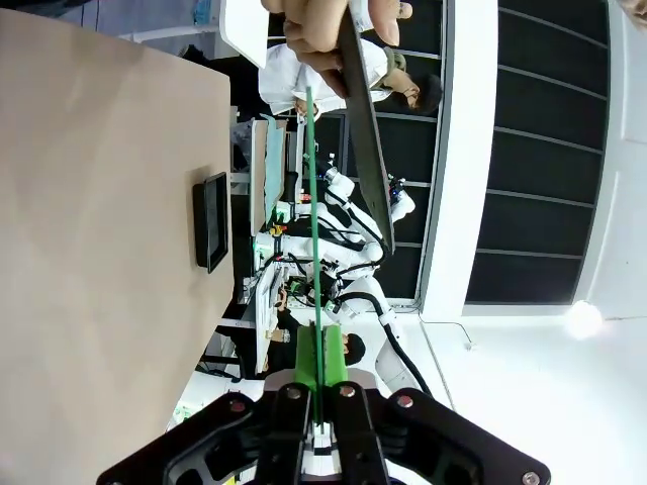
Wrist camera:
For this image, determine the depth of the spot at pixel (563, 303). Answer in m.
about 5.378 m
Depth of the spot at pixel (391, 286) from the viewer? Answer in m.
about 5.402 m
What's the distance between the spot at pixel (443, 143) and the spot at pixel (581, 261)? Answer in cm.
about 329.7 cm
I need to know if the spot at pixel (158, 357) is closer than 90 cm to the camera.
yes
